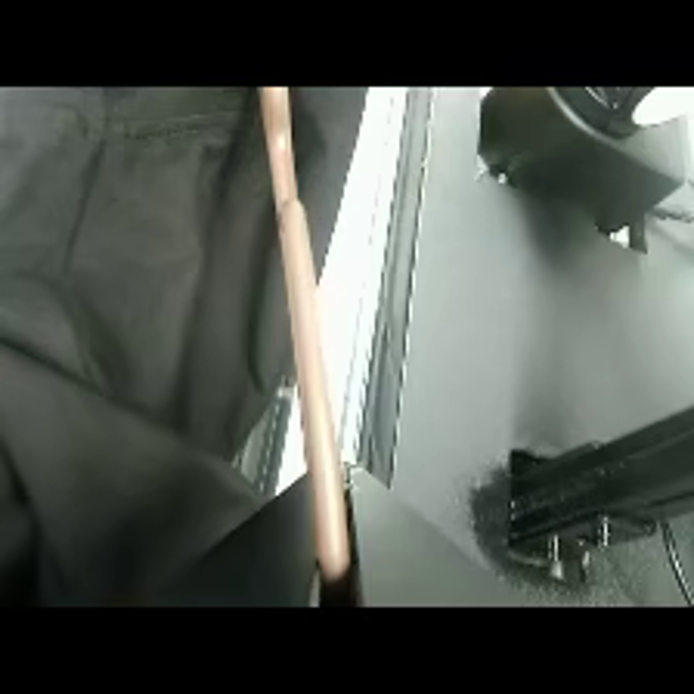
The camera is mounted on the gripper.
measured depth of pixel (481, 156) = 52 cm
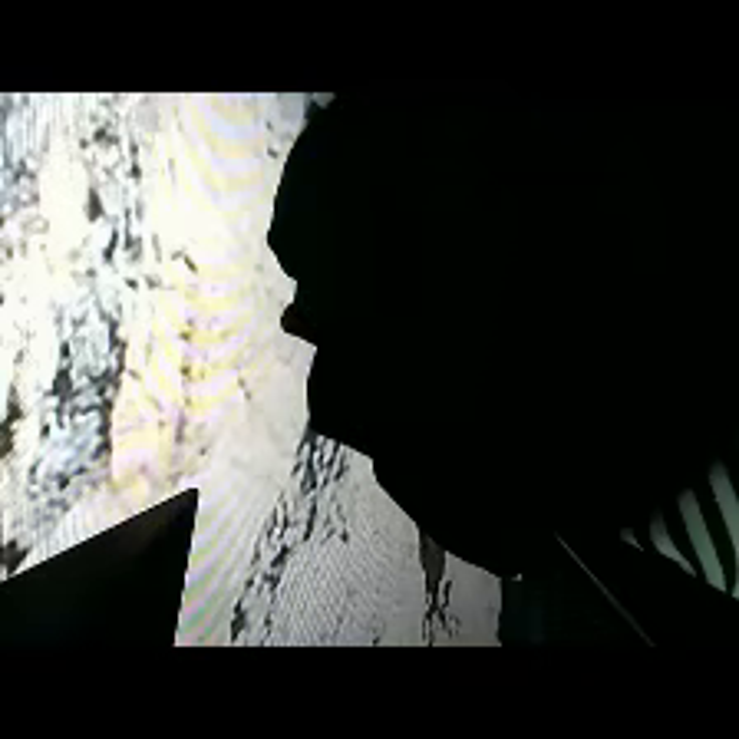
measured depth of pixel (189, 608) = 23 cm
